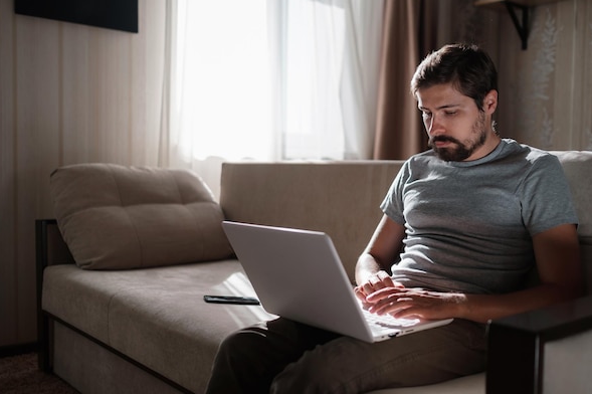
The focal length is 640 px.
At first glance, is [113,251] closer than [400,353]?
No

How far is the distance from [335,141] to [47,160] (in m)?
1.42

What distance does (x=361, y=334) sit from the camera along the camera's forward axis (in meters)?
1.11

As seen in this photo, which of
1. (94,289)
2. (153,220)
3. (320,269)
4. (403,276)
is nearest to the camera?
(320,269)

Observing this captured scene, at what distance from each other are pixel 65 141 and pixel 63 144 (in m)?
0.02

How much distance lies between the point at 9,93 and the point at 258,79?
1106mm

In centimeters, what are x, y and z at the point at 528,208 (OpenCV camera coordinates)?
(47, 2, 130)

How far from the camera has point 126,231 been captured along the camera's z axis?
2318 millimetres

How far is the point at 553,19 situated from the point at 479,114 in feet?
7.97

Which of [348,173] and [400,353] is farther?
[348,173]

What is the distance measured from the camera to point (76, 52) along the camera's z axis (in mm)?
2665

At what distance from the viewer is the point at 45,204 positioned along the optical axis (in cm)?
264

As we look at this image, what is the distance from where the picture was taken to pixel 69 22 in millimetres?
2625

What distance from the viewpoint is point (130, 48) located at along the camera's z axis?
2.79 m

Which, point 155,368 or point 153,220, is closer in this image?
point 155,368

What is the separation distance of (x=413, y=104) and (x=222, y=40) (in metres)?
1.13

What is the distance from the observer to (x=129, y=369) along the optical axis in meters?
1.87

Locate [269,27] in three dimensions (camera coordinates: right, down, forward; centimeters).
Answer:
(-13, -81, 307)

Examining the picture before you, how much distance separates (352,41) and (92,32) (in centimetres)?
134

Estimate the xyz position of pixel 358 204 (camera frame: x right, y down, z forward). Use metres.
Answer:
(0.21, 0.03, 2.17)

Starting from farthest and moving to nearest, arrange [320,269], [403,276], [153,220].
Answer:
[153,220] → [403,276] → [320,269]

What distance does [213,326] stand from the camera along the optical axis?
1.59 m

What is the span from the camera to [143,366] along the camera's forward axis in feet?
5.81
